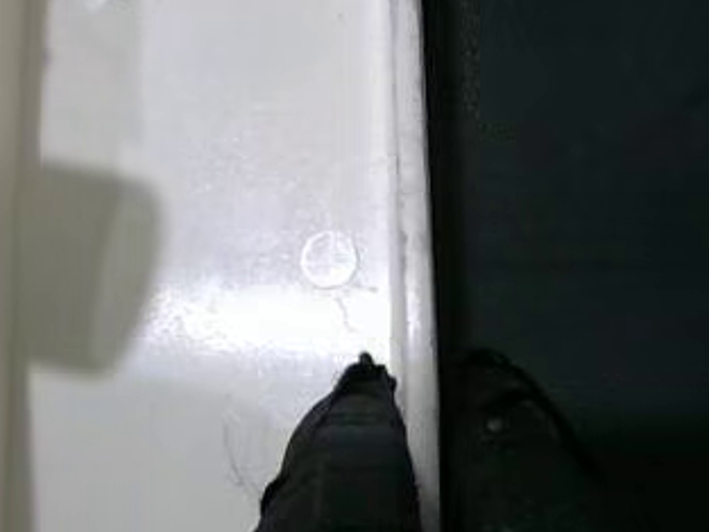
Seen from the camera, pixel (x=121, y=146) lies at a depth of 13.1 cm.
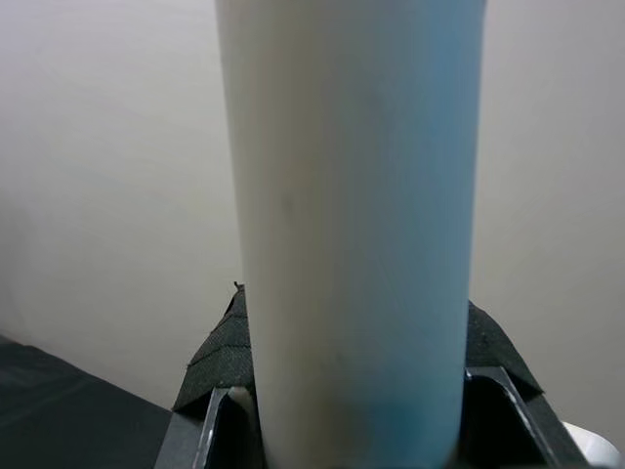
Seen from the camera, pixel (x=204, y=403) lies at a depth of 6.4 cm.
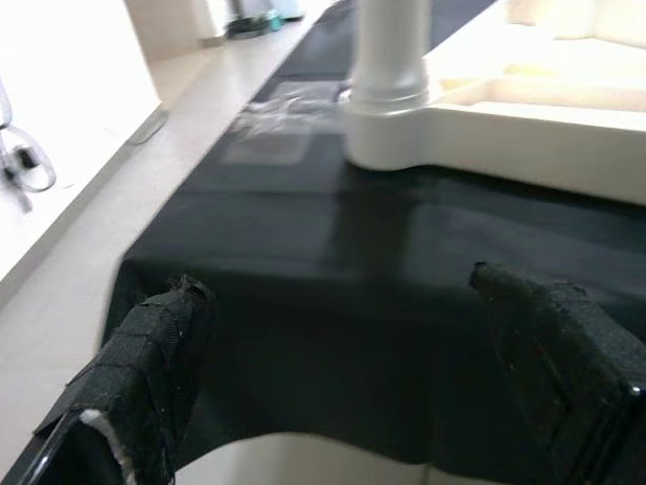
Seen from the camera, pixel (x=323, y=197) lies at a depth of 30.6 cm.
